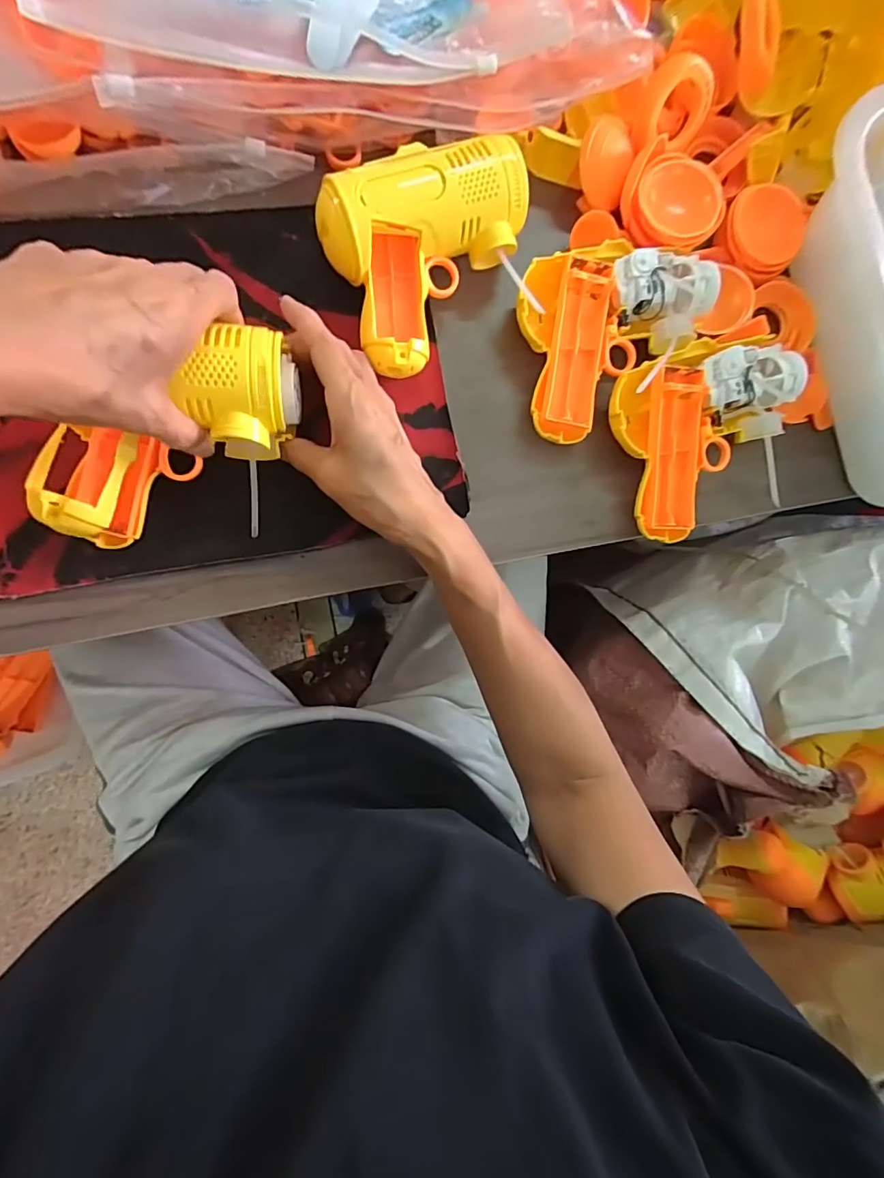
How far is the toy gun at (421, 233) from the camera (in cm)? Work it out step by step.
Opposite edges: (412, 143), (412, 377)
True size ≈ 15.1 cm
Size in pixels = 377 − 143 = 234 px
Focal length ≈ 520 px
Depth = focal length × true size / size in pixels = 520 × 15.1 / 234 = 33.6 cm
